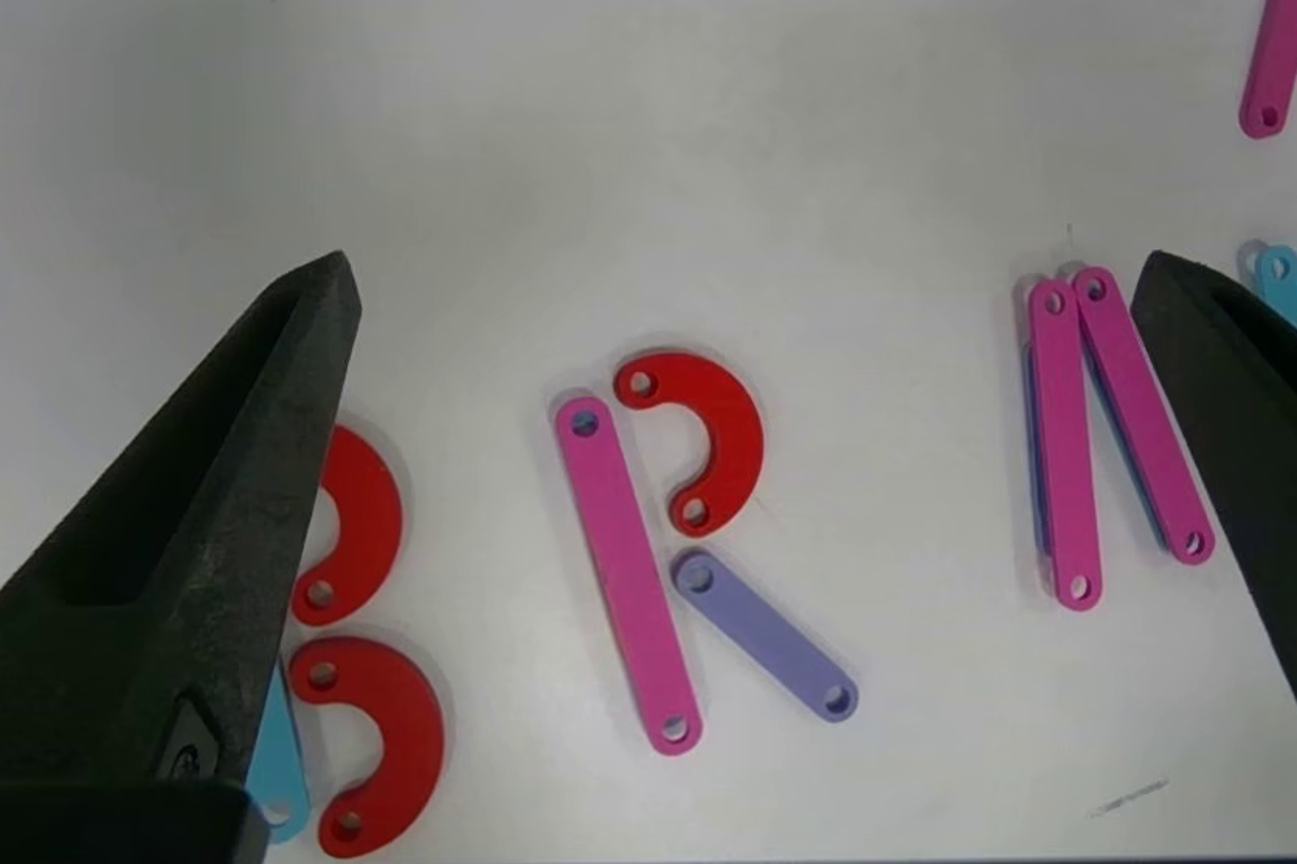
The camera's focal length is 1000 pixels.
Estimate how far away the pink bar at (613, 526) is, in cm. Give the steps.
Actual size ~ 13.3 cm
Opposite edges: (575, 397), (681, 752)
Apparent size = sqrt((681 - 575)**2 + (752 - 397)**2) = 370 px
Distance from the camera = focal length * actual size / apparent size = 1000 * 13.3 / 370 = 35.9 cm
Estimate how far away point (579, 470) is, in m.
0.350
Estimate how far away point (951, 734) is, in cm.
38.9
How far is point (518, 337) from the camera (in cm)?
35.8
